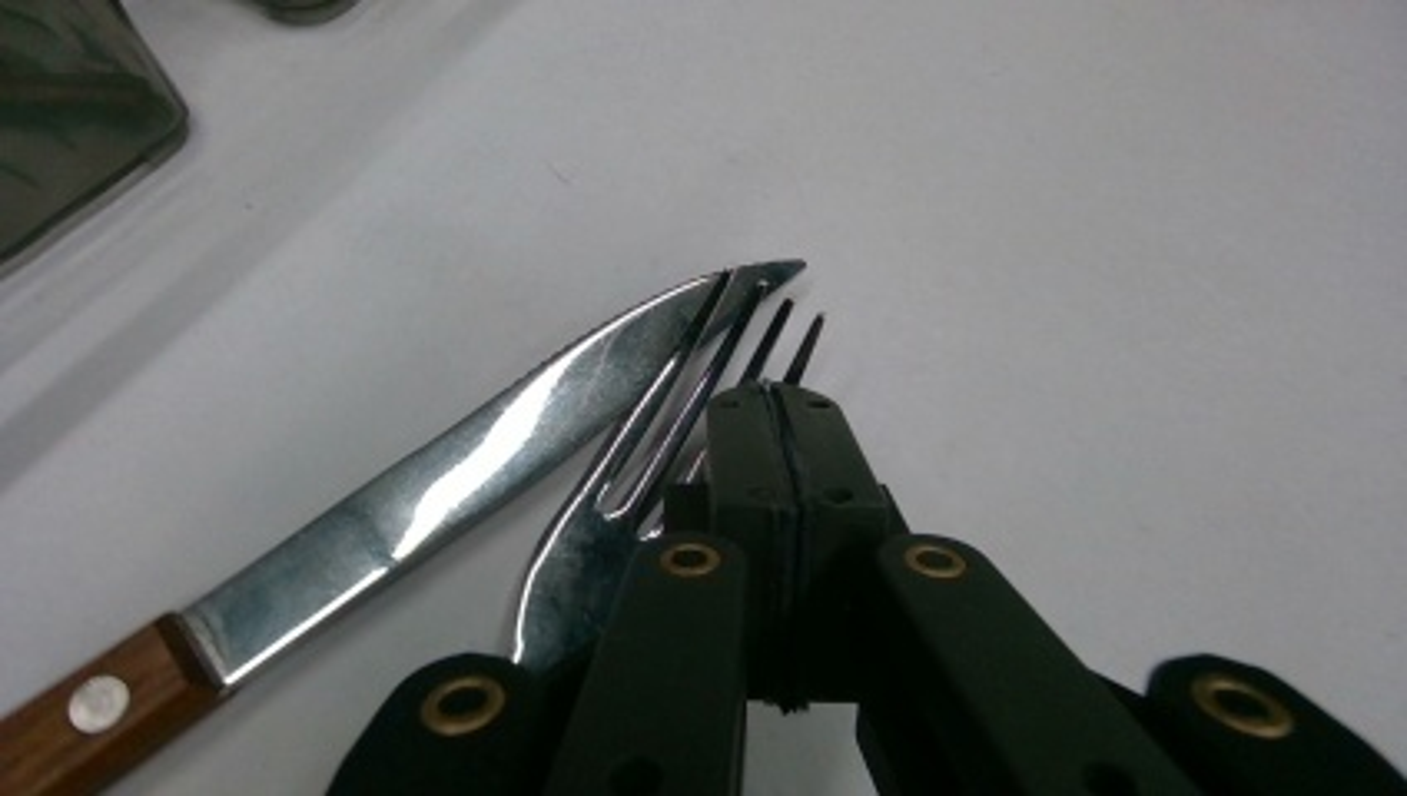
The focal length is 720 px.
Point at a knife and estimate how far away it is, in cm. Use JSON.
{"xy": [413, 499], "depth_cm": 10.9}
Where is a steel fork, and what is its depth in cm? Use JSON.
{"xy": [572, 562], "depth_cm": 9.3}
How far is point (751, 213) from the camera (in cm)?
14.4
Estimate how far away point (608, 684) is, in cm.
5.3
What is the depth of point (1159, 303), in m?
0.14
